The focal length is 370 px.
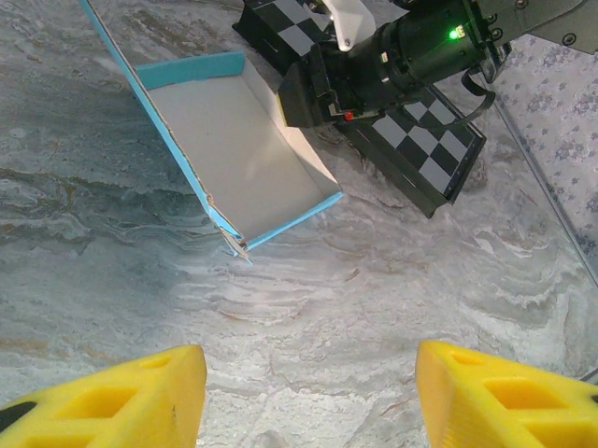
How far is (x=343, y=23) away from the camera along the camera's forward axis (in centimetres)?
31.0

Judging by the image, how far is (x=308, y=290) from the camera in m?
0.35

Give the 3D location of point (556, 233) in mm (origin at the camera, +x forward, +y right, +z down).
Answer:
(612, 426, 16)

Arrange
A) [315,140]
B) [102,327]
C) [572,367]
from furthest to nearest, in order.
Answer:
[572,367] > [315,140] > [102,327]

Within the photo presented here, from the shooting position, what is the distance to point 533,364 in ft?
1.48

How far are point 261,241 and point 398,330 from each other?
0.575 ft

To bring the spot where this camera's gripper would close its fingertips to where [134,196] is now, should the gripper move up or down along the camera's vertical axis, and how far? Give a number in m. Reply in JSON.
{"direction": "up", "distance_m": 0.059}

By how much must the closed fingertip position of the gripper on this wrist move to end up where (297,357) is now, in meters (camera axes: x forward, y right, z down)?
(0.228, -0.007, 0.082)

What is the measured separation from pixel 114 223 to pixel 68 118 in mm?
108

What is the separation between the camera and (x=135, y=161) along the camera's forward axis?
0.33 meters

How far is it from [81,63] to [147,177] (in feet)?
0.45

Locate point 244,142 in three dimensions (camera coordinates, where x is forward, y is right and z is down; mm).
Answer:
(396, -64, -89)

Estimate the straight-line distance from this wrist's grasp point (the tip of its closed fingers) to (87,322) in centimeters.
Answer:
23.4

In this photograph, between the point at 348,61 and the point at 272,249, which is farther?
the point at 272,249

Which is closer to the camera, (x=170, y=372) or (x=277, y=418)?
(x=170, y=372)

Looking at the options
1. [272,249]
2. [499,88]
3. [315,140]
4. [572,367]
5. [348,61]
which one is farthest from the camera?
[499,88]

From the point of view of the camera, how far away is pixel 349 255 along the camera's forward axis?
1.300 feet

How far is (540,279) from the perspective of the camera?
53.5 cm

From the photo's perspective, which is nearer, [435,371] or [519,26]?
[435,371]

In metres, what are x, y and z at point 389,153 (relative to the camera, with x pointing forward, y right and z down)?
(0.450, 0.105, -0.087)

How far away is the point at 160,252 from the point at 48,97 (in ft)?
0.56

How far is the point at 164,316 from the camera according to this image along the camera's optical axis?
0.29 metres

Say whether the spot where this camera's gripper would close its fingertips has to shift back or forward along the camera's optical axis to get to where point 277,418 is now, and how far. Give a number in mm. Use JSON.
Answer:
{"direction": "forward", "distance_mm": 199}

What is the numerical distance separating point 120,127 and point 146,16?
0.16 metres

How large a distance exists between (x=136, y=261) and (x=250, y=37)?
0.32 m

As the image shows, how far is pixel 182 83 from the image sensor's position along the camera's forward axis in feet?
1.29

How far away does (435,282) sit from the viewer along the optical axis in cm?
43.7
